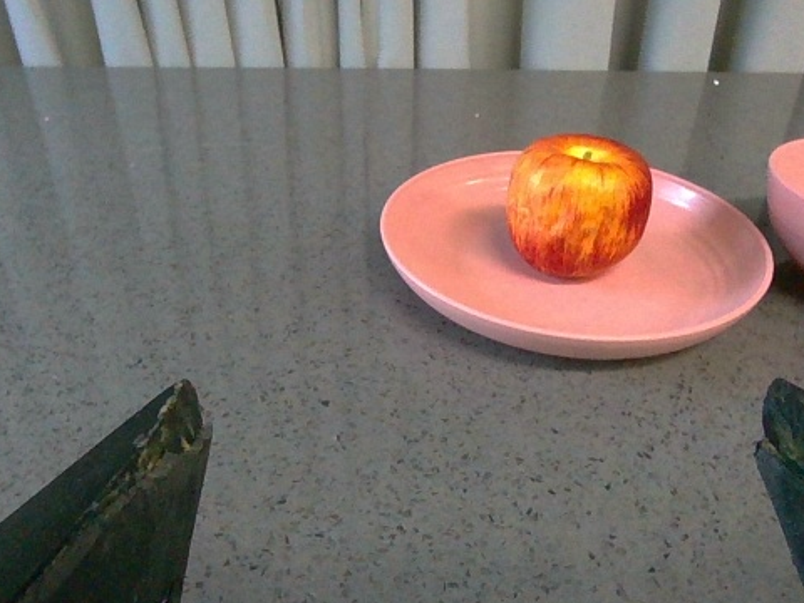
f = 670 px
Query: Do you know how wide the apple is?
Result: approximately 6.7 cm
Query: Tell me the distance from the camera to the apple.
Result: approximately 30.1 cm
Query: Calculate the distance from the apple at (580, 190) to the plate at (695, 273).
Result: approximately 9.0 cm
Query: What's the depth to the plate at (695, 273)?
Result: approximately 34.2 cm
